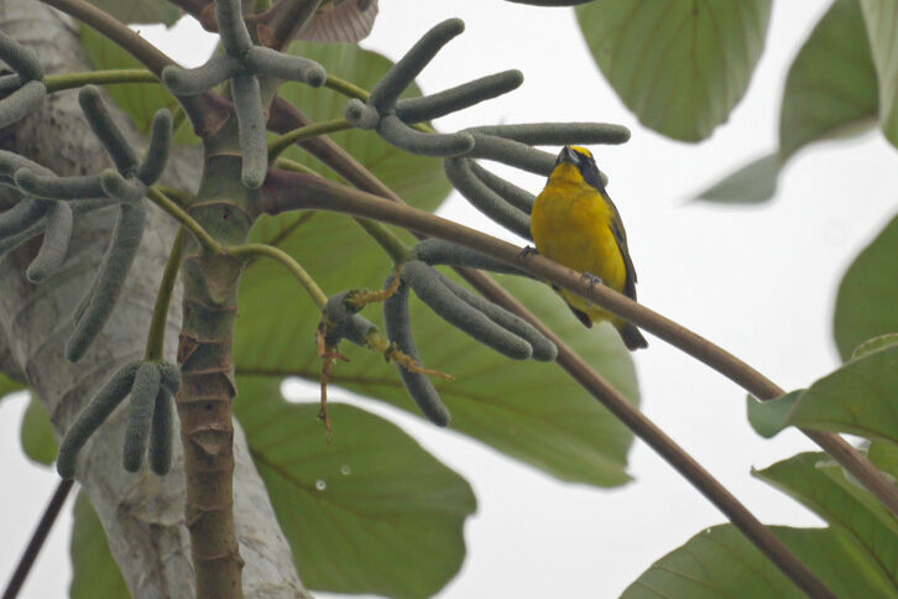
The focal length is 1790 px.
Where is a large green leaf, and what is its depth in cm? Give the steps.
Location: (479, 371)
Edge pixels: (282, 215), (624, 479)
Size in the image = sqrt((624 - 282)^2 + (479 - 215)^2) = 432 px
True size ≈ 23.8 cm
Distance from the camera = focal length * true size / size in the image = 1790 * 23.8 / 432 = 98.6 cm
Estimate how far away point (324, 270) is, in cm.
100.0
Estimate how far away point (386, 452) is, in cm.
98.6
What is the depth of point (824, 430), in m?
0.705
